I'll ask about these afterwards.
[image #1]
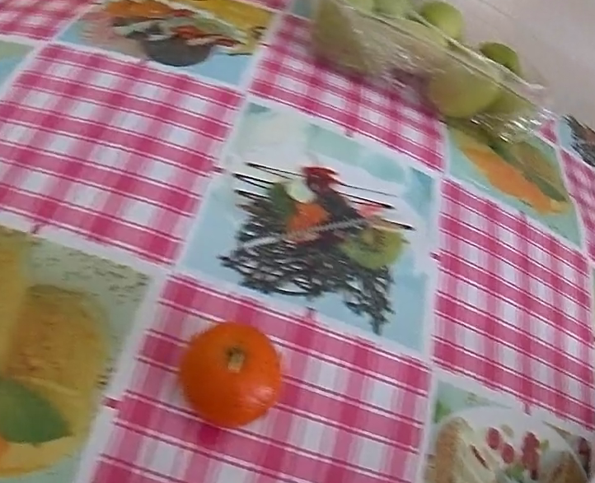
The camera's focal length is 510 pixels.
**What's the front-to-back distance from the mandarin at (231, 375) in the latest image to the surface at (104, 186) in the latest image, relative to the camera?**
0.059 m

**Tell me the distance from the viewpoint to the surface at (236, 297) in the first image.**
0.210 m

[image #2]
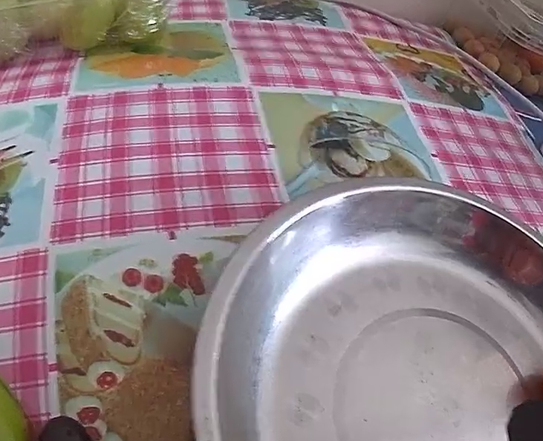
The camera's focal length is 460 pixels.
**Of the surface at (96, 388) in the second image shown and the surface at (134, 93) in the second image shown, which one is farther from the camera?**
the surface at (134, 93) in the second image shown

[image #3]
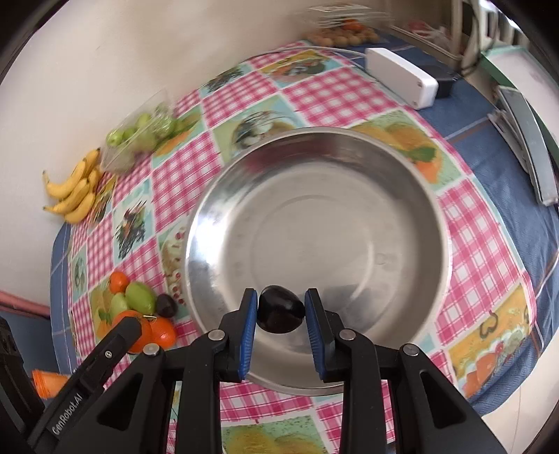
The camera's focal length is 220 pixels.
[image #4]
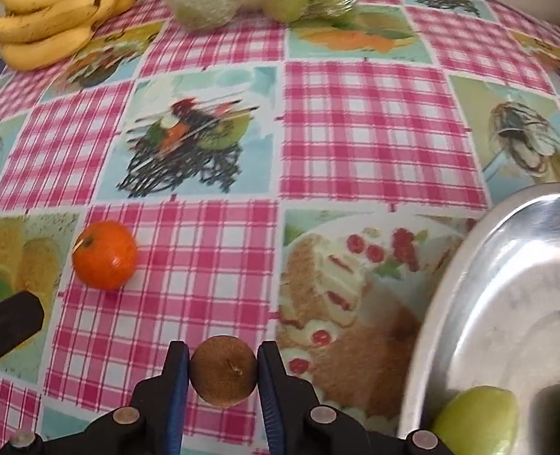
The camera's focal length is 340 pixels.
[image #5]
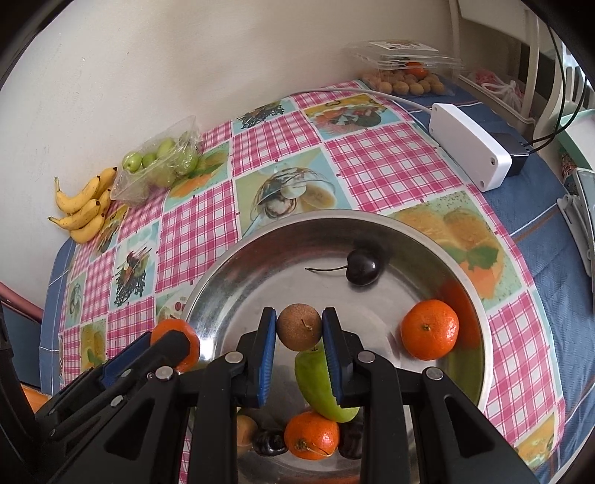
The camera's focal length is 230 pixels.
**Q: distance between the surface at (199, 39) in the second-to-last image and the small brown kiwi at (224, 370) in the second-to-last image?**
0.285 m

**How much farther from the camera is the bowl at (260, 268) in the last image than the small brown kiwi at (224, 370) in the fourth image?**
0.091 m

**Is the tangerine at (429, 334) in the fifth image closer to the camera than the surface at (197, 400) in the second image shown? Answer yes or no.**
yes

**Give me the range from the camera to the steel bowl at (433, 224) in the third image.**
0.137 m

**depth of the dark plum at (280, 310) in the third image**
0.116 m

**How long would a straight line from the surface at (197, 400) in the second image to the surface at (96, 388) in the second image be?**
0.056 m

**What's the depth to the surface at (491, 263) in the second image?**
0.241 m

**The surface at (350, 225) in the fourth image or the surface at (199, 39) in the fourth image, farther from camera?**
the surface at (199, 39) in the fourth image

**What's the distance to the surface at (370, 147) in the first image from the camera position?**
0.290 m

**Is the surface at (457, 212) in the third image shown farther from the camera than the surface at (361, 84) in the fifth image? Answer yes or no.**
no

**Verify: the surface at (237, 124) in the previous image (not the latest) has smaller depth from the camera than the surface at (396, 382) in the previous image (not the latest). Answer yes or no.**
no

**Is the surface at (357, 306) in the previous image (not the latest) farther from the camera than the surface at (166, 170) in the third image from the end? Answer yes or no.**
no

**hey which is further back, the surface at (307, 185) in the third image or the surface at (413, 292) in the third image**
the surface at (307, 185) in the third image

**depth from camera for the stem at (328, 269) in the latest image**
0.186 m

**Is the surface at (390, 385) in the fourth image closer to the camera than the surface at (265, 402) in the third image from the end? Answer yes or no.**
yes

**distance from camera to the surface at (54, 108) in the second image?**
0.271 m

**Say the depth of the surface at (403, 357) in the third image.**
0.064 m

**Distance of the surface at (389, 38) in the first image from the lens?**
0.290 m

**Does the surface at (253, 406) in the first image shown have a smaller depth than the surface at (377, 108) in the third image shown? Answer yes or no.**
yes

